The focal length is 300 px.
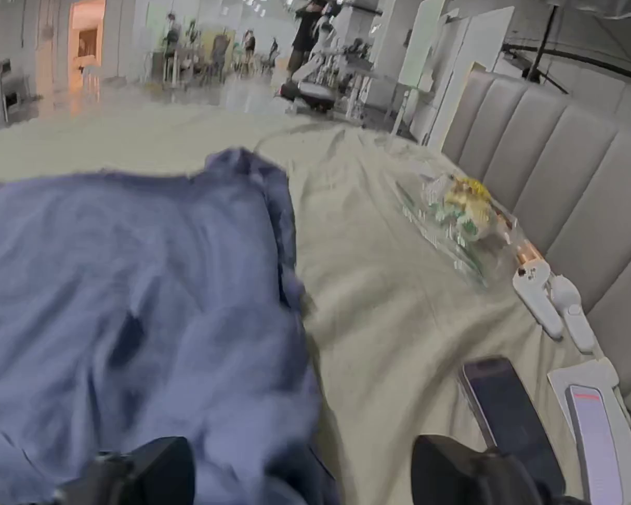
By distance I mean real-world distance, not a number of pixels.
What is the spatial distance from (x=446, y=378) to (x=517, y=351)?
0.126 m

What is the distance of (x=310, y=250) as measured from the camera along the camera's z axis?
0.352 m

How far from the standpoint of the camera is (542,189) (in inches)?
20.22

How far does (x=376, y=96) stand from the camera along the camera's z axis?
4.724 metres

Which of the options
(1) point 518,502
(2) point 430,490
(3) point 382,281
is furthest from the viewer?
(3) point 382,281

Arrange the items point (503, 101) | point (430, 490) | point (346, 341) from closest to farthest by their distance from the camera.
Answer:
point (430, 490) < point (346, 341) < point (503, 101)

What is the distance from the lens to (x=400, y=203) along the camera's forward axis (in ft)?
1.690

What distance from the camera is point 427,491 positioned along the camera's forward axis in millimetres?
74

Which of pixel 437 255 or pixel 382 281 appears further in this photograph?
pixel 437 255

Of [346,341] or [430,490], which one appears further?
[346,341]

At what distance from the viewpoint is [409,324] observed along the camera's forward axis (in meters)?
0.284

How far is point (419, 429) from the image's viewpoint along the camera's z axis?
192 millimetres

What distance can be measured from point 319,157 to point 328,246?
34.9cm

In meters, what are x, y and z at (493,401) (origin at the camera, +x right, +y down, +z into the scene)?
(0.167, 0.129, 0.216)

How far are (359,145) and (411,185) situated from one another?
10.25 inches

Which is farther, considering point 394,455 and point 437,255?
point 437,255

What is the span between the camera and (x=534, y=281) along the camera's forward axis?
368mm

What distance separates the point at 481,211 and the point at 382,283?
0.253 m

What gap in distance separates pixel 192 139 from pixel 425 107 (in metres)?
3.284

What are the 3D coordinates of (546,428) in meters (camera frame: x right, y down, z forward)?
(0.238, 0.160, 0.199)

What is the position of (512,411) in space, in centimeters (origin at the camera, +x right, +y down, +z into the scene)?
(19.1, 13.9, 21.0)

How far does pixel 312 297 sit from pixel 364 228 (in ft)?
0.556

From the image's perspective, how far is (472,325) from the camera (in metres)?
0.302
